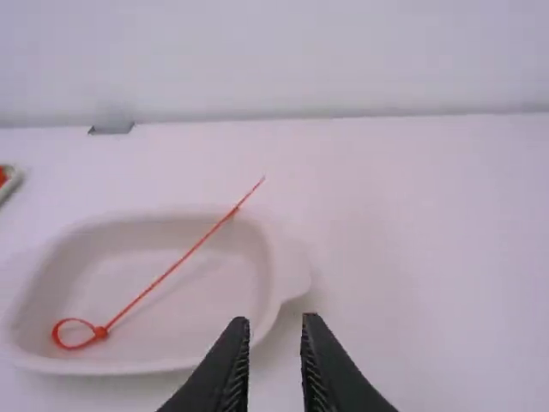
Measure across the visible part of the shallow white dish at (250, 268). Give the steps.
Actual span ≈ 21.4 cm
Edges: (13, 302), (309, 282)
Span in the image = √((309 − 13)² + (302 − 282)²) = 297 px
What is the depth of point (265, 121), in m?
0.535
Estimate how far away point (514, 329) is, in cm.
25.6
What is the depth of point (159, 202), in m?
0.383
